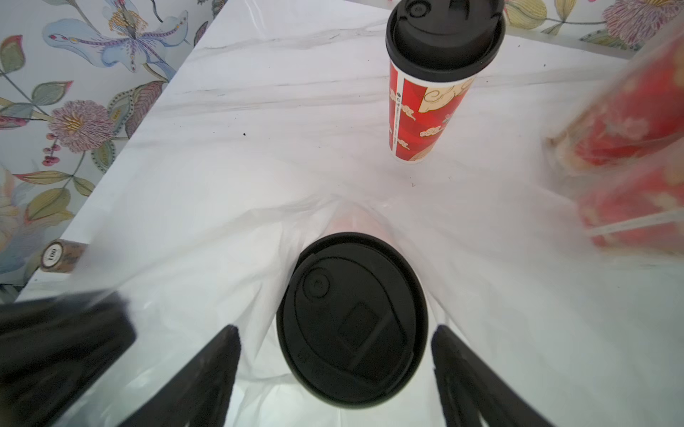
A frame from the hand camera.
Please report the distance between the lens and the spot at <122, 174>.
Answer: 41.1 cm
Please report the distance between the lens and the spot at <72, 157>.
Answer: 43.1 cm
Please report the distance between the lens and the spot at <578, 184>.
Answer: 29.8 cm
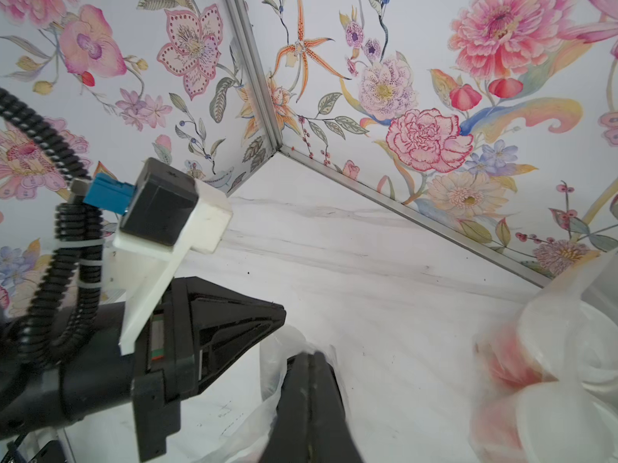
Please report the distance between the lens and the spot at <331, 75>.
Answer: 53.1 cm
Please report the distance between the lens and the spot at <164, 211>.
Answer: 12.3 cm
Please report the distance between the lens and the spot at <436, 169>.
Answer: 51.2 cm
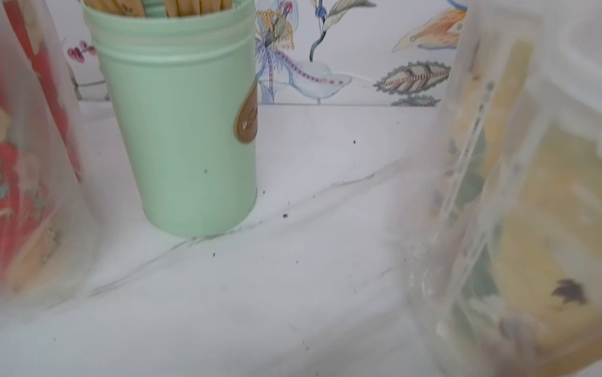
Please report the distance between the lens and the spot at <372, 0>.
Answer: 43.4 cm
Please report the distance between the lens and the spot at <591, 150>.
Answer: 14.1 cm
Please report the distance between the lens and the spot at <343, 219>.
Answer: 30.5 cm
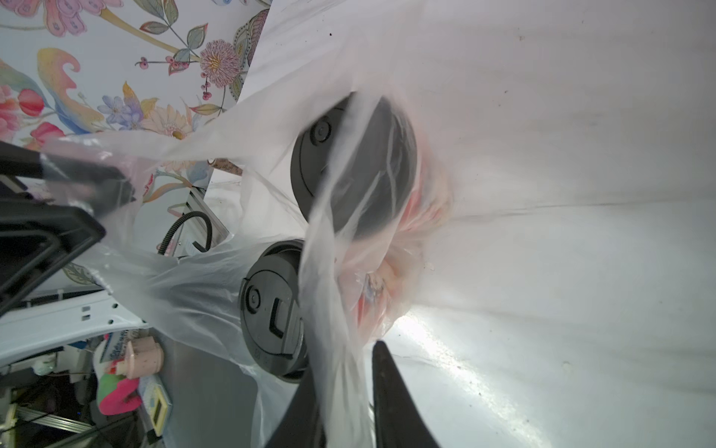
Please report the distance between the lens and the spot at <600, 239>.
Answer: 21.1 cm
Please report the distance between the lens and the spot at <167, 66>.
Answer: 50.3 cm
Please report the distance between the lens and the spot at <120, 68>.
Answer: 45.7 cm
